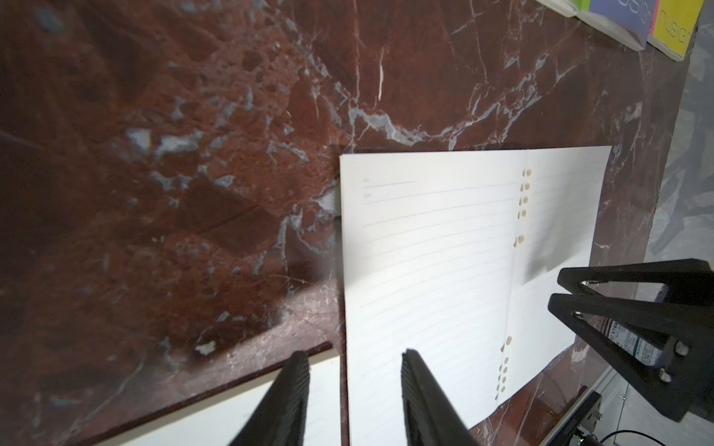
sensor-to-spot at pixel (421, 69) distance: 12.4 cm.
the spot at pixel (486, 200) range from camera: 16.8 cm.
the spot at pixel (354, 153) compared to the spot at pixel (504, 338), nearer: The spot at pixel (354, 153).
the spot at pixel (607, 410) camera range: 46.7 cm.
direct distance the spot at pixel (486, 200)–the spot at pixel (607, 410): 59.8 cm.
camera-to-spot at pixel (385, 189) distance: 12.5 cm.
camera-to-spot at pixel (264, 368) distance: 11.0 cm.
